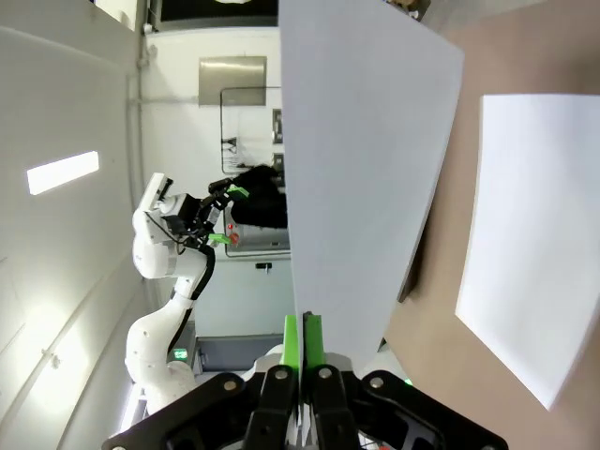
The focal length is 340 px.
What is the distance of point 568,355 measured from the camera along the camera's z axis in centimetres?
22.7

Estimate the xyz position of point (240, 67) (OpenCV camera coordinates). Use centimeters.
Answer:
(-70.6, -194.3, 358.0)

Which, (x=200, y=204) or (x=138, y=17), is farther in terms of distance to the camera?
(x=138, y=17)

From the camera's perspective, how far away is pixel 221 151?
3.847m

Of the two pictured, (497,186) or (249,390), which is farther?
(497,186)

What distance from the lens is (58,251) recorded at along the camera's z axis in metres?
2.175

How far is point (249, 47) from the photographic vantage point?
3.535 m

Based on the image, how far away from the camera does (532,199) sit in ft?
0.929

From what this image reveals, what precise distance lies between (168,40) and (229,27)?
2.534 ft

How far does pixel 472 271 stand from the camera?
15.61 inches

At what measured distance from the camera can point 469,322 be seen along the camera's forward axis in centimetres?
40.1

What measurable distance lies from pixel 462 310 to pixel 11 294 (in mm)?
2331

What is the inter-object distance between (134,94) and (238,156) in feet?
5.014

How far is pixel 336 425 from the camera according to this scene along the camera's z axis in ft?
0.249

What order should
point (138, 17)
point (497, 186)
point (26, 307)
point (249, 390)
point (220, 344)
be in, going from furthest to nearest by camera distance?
point (220, 344) > point (138, 17) > point (26, 307) > point (497, 186) > point (249, 390)

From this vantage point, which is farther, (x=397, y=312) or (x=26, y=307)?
(x=26, y=307)

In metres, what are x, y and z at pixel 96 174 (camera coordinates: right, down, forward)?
(-1.991, -0.572, 2.839)

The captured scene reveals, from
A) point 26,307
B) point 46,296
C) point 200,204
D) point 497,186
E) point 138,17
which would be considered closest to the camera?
point 497,186

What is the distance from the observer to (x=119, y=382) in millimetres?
3004

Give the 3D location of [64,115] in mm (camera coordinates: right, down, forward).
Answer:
(-1941, -967, 2173)

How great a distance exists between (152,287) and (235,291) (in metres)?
1.201

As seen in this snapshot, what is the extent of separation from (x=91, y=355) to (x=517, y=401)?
10.516 feet

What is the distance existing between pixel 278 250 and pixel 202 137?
5.731 ft
